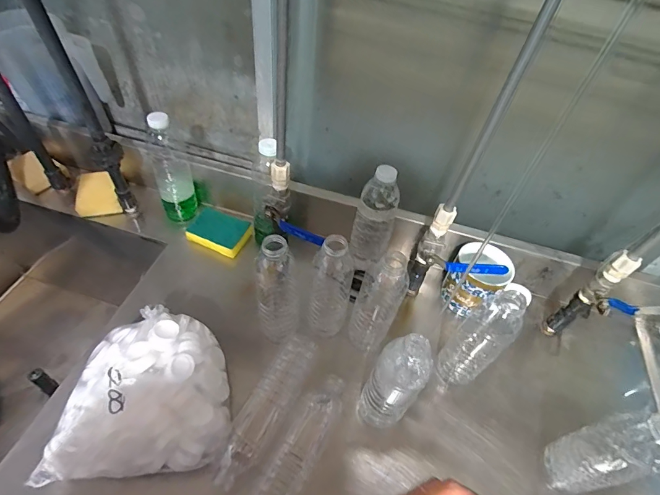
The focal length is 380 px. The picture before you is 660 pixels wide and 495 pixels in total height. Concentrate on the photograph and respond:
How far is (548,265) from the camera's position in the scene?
65.0 cm

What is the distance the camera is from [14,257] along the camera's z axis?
99.6 cm

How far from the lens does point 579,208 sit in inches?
26.02

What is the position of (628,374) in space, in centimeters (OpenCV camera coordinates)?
(54.5, 23.1, 69.2)

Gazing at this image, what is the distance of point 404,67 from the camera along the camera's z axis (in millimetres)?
796

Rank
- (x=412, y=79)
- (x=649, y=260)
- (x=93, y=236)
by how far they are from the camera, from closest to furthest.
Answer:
(x=649, y=260)
(x=412, y=79)
(x=93, y=236)

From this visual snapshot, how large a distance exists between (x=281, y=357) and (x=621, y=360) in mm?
615

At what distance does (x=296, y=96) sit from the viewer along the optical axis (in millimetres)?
674

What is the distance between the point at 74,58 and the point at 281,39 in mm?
419

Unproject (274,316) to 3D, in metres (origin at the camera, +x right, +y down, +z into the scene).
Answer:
(-0.083, 0.104, 0.575)

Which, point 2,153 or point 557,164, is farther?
point 2,153

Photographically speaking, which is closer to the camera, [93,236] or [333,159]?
[333,159]

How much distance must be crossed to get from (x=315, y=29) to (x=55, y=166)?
1.876ft

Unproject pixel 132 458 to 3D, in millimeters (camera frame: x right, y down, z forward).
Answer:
(-232, 247, 446)

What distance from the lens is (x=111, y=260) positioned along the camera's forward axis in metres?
1.210

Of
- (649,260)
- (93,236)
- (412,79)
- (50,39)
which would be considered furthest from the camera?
(93,236)

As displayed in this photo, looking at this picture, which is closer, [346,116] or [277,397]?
[277,397]

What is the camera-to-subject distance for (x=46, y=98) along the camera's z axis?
75.1 centimetres

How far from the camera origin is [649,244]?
48.4cm

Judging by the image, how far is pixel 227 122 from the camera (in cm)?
79.3

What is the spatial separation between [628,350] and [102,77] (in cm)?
114.1

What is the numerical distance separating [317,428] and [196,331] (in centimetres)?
20.8

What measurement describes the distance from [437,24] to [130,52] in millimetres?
603
